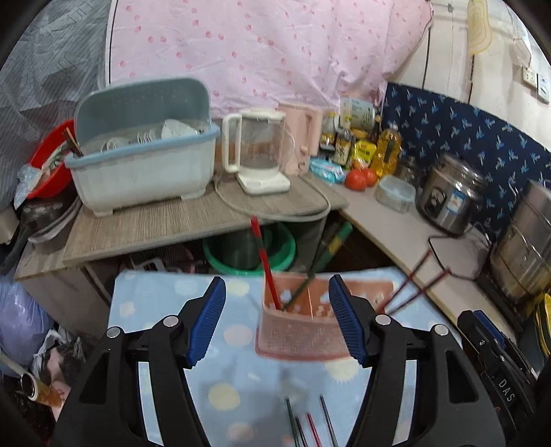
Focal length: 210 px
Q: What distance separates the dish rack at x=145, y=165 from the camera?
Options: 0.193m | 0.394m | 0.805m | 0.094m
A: 0.394m
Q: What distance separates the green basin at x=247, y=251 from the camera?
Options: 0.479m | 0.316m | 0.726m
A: 0.726m
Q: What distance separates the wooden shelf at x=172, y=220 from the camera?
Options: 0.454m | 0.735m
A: 0.454m
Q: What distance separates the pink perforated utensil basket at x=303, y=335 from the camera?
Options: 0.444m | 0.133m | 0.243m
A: 0.243m
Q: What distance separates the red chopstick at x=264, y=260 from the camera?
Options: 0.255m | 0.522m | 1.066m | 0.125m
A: 0.255m
